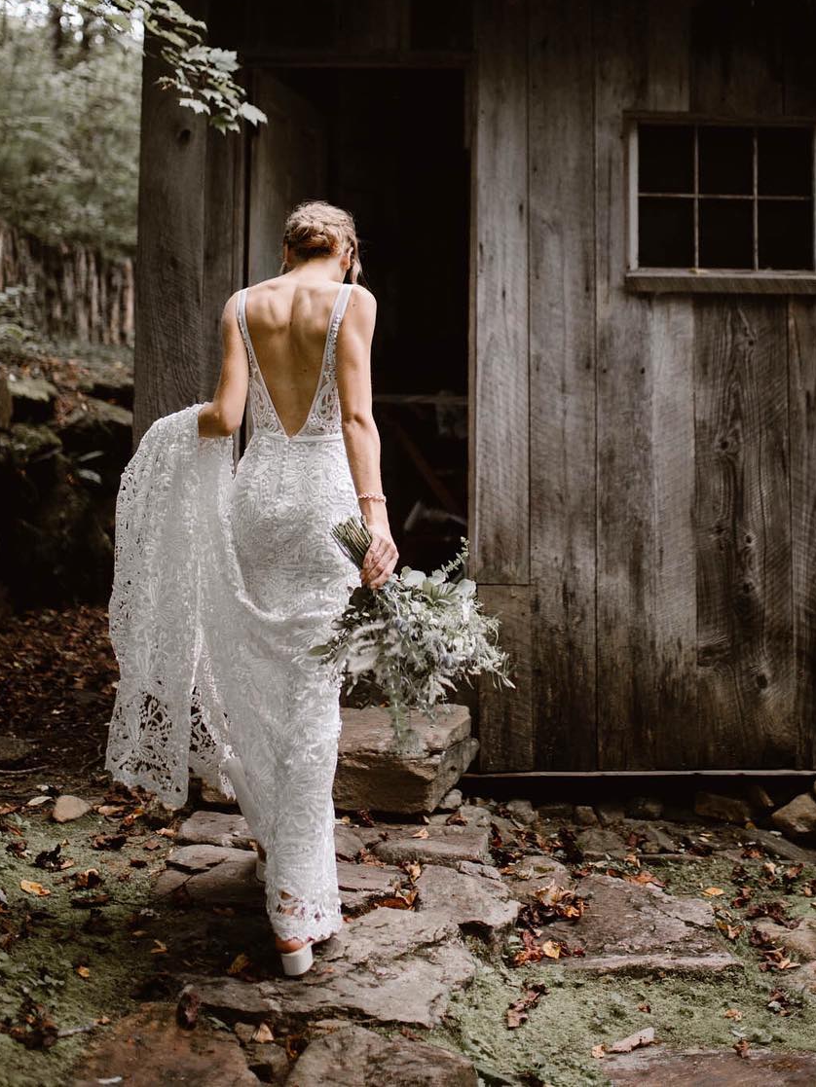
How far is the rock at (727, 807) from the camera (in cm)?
522.3
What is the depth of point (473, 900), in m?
3.822
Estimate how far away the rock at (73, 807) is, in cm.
445.7
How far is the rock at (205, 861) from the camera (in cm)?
397.5
